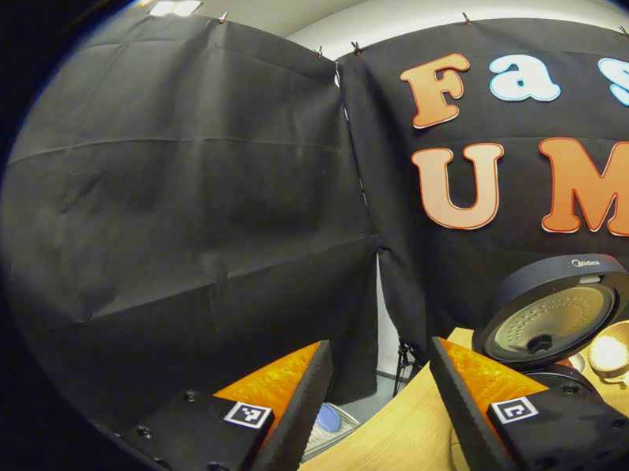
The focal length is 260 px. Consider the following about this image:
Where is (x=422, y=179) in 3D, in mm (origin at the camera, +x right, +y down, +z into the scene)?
(406, -246, 877)

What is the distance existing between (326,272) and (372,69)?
3.545ft

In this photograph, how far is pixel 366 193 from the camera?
1086mm

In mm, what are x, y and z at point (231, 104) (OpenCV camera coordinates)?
(-275, -436, 642)

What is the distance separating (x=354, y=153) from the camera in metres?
1.093

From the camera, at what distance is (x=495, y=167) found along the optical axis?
0.621 meters

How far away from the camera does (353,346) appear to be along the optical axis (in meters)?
1.064

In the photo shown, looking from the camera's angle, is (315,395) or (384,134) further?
(384,134)

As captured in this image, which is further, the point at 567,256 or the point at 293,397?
the point at 567,256

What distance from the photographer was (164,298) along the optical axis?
48.2cm

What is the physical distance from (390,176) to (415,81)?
19.45 inches

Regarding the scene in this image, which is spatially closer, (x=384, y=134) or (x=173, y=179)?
(x=173, y=179)

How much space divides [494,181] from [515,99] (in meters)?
0.342

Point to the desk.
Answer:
(388, 454)

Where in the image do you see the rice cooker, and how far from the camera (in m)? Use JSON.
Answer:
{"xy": [552, 314], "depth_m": 0.207}

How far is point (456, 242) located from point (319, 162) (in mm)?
616

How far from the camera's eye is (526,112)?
18.99 inches

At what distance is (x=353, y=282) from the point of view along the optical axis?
100.5cm

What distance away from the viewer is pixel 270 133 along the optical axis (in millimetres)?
754
